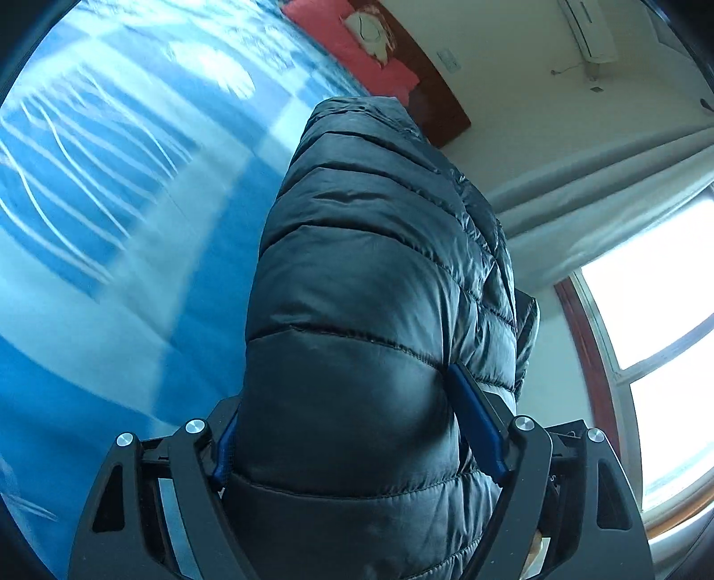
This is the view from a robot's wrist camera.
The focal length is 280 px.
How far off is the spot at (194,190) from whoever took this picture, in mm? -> 154 mm.
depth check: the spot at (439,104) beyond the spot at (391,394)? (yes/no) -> Yes.
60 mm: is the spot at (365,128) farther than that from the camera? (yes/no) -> Yes.
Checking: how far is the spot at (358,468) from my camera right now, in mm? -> 68 mm.
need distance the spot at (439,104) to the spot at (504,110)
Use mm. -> 470 mm.
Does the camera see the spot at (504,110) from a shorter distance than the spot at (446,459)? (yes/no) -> No.
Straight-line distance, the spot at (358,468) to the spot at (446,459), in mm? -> 42 mm.
